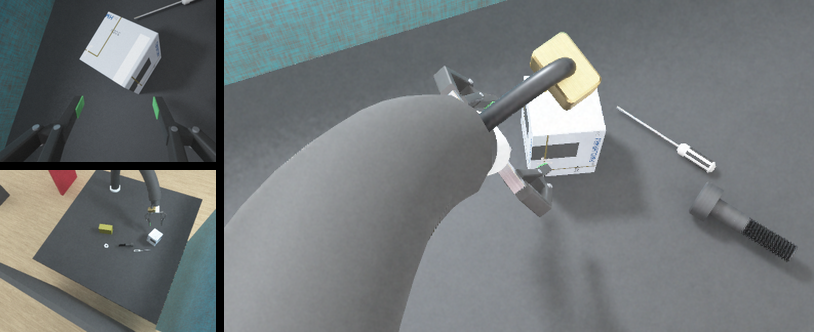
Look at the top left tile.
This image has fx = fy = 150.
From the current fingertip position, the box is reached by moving 0.5 cm right, 3.8 cm up and 4.0 cm forward.
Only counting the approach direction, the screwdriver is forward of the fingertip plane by 14.5 cm.
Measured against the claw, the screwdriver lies right.
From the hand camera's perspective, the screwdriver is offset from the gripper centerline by 9.3 cm up.
